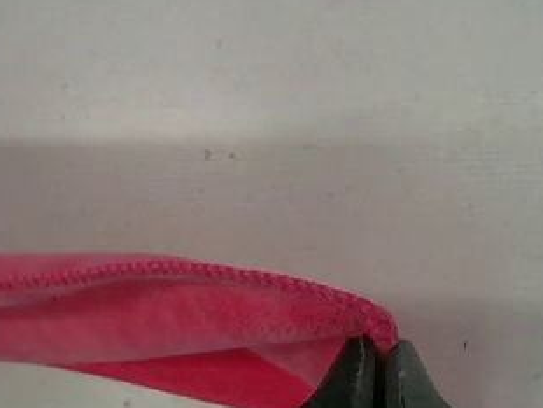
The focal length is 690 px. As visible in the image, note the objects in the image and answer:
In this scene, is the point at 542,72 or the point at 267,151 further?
the point at 267,151

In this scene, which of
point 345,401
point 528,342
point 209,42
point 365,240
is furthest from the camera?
point 209,42

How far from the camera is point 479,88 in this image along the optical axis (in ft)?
1.217

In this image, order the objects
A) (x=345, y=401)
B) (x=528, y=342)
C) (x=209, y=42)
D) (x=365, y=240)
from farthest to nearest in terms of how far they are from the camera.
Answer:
1. (x=209, y=42)
2. (x=365, y=240)
3. (x=528, y=342)
4. (x=345, y=401)

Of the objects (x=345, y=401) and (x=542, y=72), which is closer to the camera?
(x=345, y=401)

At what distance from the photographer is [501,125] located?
367 mm

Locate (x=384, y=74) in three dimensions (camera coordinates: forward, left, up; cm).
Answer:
(38.8, -6.3, 7.2)

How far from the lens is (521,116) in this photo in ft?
1.192

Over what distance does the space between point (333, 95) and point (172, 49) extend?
101mm

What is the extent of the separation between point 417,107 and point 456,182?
4.7 centimetres

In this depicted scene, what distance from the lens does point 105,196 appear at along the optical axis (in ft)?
1.444

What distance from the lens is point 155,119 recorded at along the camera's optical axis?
16.98 inches

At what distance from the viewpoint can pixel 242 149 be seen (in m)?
0.413

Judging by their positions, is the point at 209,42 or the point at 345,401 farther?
the point at 209,42

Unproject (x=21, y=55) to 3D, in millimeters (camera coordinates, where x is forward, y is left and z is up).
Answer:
(460, 150, 89)

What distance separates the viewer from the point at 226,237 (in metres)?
0.416

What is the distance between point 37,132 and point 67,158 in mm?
26

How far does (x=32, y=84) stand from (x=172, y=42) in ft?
0.311

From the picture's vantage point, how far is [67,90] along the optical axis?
0.450 meters

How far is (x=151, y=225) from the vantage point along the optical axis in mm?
431

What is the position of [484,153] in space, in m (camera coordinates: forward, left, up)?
(0.369, -0.116, 0.028)

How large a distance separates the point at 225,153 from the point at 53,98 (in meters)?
0.115

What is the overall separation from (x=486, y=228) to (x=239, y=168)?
147 millimetres
